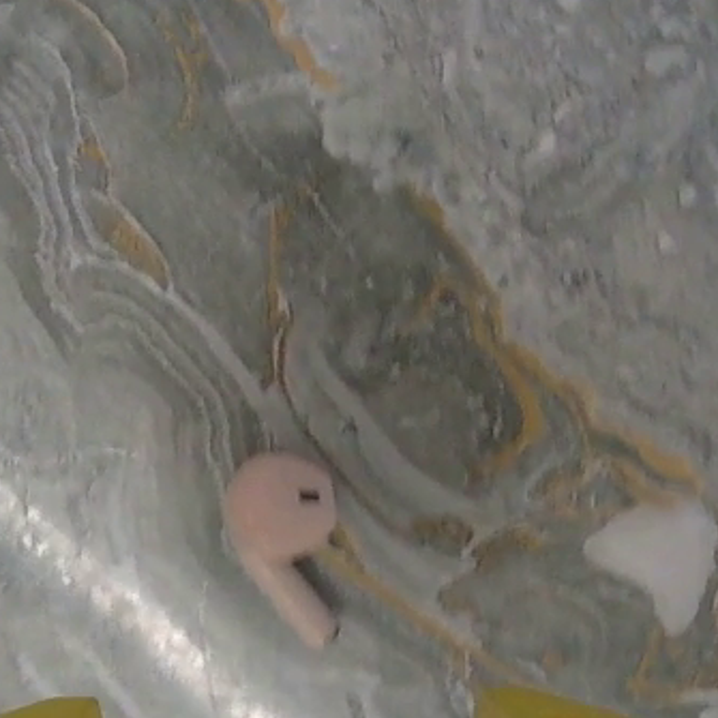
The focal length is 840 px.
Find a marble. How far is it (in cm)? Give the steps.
Location: (656, 549)
Edge pixels: (634, 586), (706, 510)
Span in the image = √((706 - 634)² + (586 - 510)²) = 105 px
Actual span ≈ 1.6 cm
Distance from the camera = focal length · actual span / span in the image = 840 · 1.6 / 105 = 12.8 cm
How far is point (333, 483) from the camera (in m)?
0.130
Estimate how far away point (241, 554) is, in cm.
13.0
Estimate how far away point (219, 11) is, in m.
0.115
